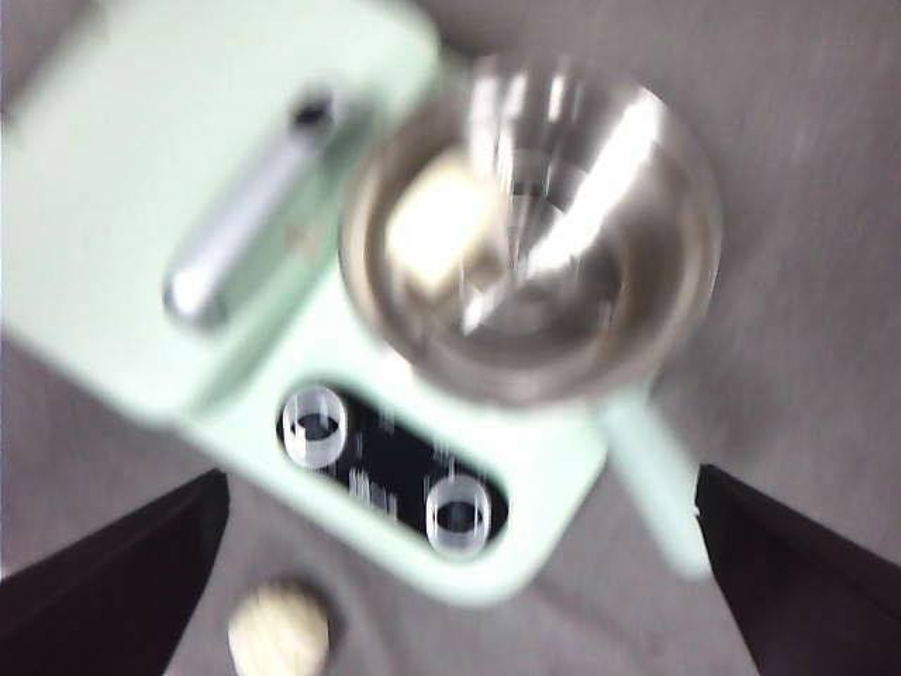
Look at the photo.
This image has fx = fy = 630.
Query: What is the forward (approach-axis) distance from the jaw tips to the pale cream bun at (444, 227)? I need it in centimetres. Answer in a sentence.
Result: The gripper's remaining advance to be level with the pale cream bun at (444, 227) is 17 cm.
